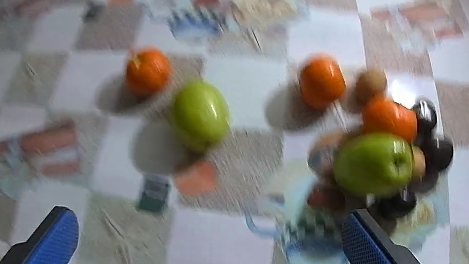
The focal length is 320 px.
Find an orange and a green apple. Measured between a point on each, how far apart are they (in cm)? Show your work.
Orange: at (320, 77), depth: about 20.0 cm
Green apple: at (200, 114), depth: about 19.6 cm
Difference in the image plane: about 8.3 cm
Depth difference = 20.0 - 19.6 = 0.4 cm
Straight-line distance = sqrt(difference in the image plane^2 + depth difference^2) = sqrt(8.3^2 + 0.4^2) = 8.3 cm
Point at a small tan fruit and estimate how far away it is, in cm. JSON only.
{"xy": [372, 82], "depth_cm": 20.6}
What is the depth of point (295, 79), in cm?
23.8
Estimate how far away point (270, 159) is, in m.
0.21
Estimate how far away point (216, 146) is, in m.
0.22
